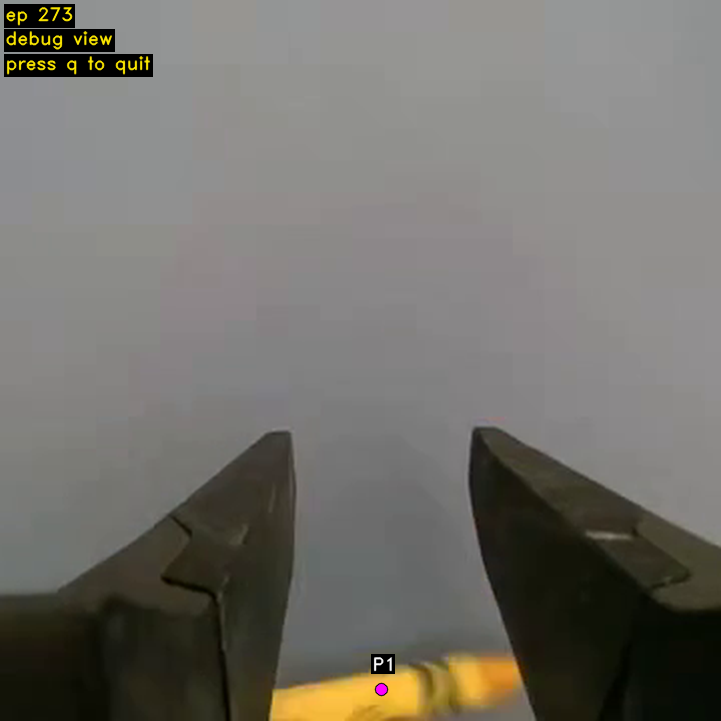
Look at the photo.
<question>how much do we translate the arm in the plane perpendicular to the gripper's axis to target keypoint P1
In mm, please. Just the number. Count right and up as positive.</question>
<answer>[1, -42]</answer>
